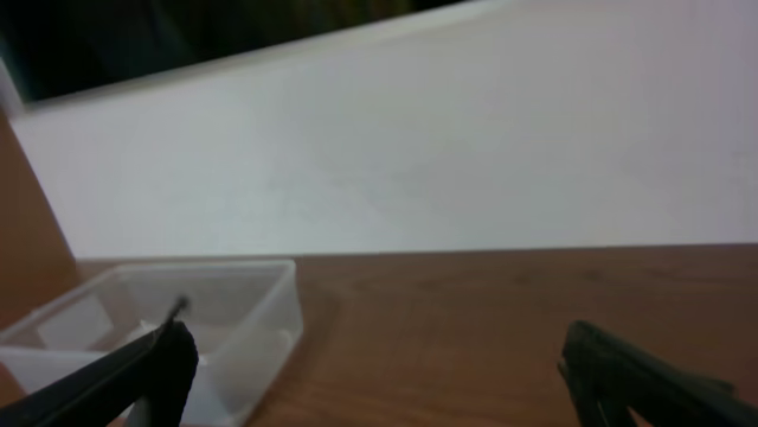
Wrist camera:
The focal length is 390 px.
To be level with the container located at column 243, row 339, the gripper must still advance 21.0 centimeters.
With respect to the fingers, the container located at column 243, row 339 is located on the left.
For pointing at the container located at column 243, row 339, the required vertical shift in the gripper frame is down.
